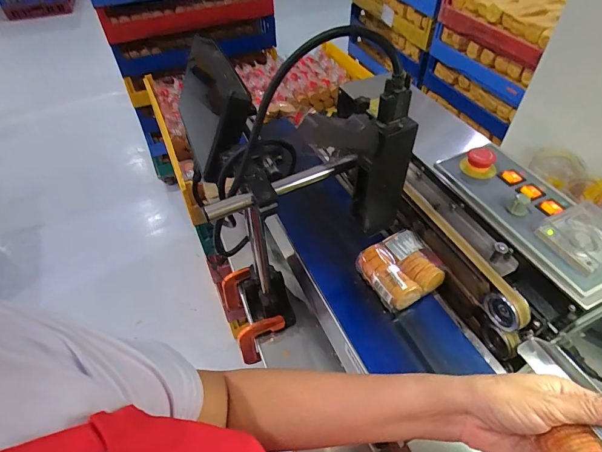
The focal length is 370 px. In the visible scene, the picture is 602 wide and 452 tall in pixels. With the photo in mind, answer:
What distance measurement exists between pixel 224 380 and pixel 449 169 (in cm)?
41.2

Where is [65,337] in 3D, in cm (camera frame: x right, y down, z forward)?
(-13.8, 6.6, 21.5)

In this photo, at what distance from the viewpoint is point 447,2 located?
1.55 m

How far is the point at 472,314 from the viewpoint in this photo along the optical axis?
0.50 m

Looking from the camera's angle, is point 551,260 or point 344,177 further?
point 344,177

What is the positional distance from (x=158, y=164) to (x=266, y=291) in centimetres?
180.8

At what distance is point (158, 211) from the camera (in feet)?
7.17

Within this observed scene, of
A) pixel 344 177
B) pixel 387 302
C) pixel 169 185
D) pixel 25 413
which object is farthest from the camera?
pixel 169 185

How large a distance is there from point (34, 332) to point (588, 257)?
1.698 feet

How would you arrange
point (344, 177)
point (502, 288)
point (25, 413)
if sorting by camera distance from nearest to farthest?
point (25, 413) → point (502, 288) → point (344, 177)

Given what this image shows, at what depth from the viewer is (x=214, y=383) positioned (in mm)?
380

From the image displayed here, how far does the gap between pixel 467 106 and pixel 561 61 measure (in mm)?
916

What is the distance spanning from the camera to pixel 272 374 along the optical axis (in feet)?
1.22

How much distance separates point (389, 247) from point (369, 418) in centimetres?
25.2

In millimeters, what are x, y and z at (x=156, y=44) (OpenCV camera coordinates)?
(-696, -874, 1764)

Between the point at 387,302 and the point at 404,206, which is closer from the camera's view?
the point at 387,302

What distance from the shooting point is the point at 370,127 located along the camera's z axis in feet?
1.18

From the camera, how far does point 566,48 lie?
767mm

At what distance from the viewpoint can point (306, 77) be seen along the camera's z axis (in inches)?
58.18

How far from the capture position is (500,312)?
434 mm

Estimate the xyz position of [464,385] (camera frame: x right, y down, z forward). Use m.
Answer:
(0.130, 0.127, 0.292)

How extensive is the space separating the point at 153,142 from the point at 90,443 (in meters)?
2.08

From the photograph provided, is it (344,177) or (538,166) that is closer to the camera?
(344,177)
